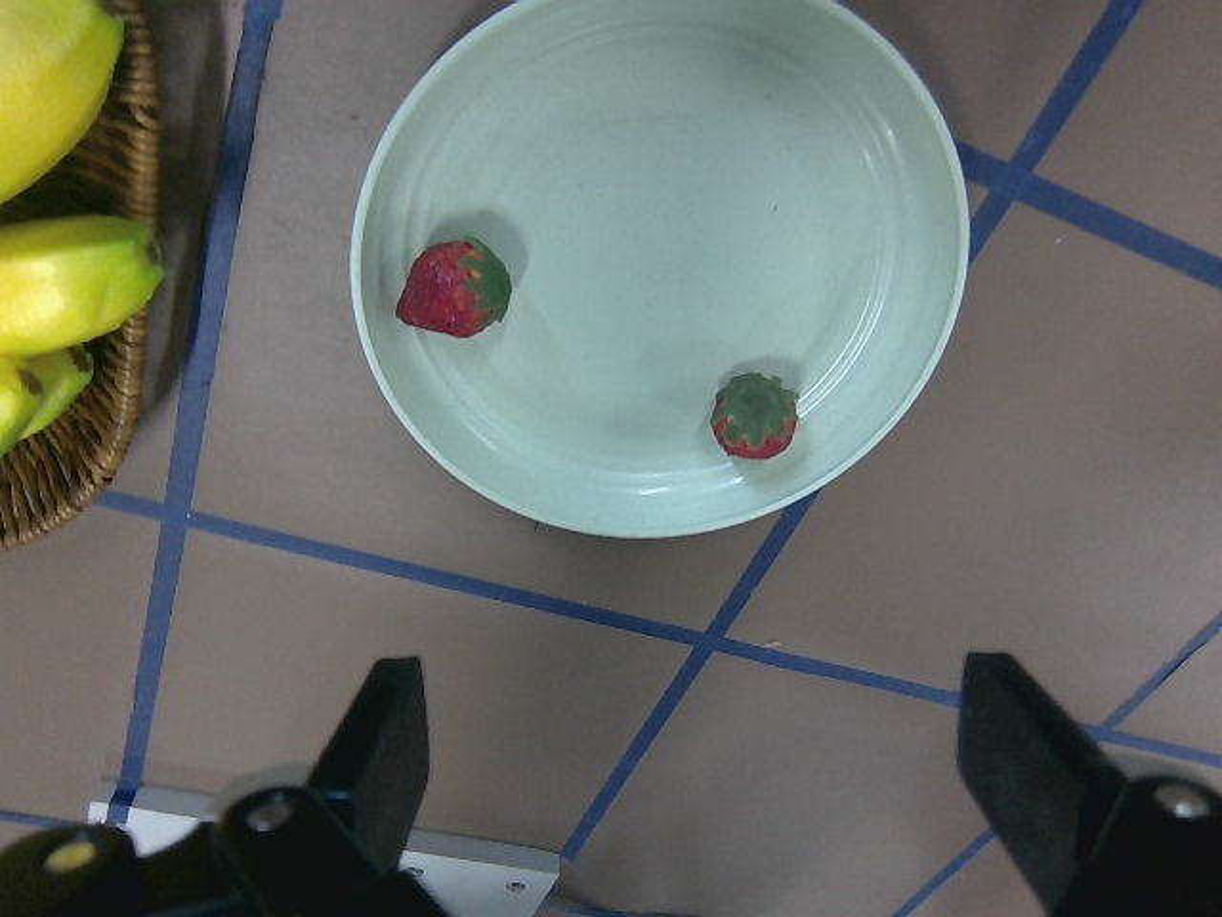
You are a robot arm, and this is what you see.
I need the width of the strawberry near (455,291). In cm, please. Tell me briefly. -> Approximately 3.1 cm.
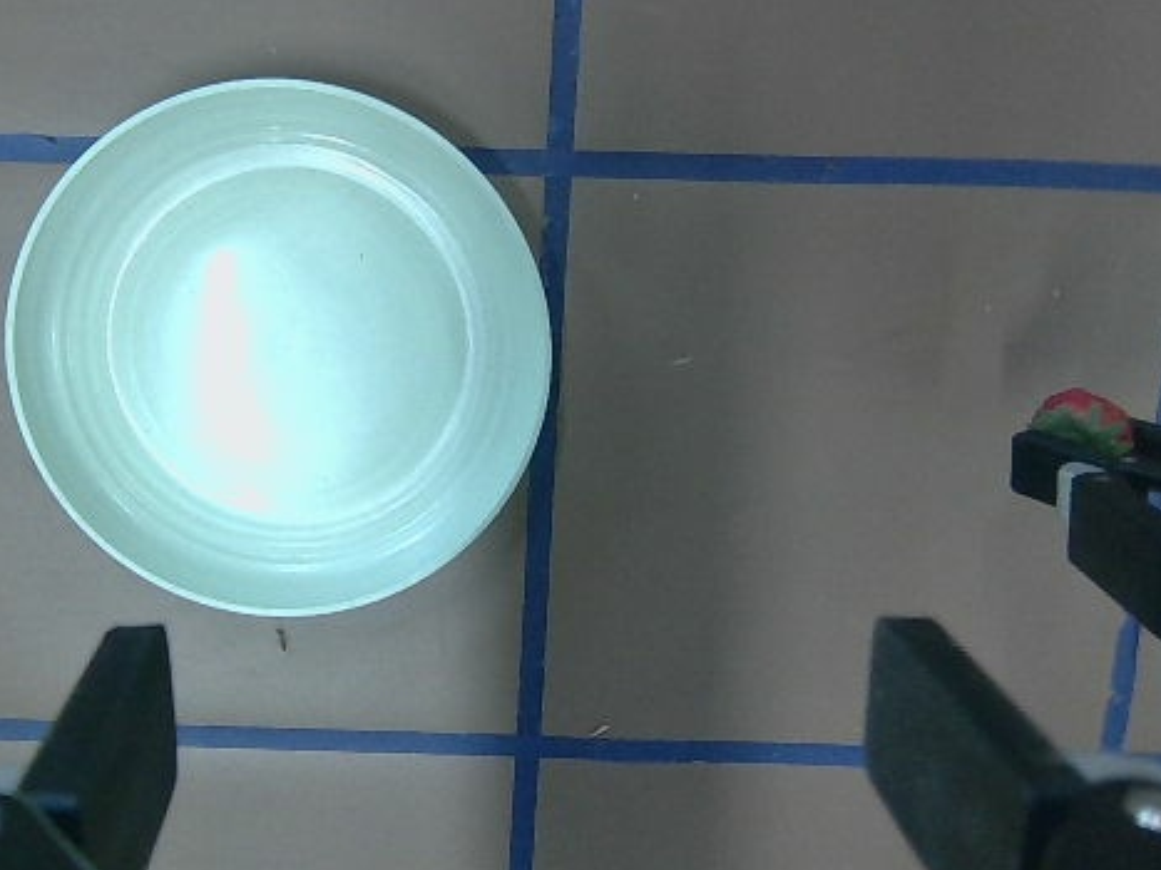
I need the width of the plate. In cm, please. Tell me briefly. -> Approximately 19.5 cm.
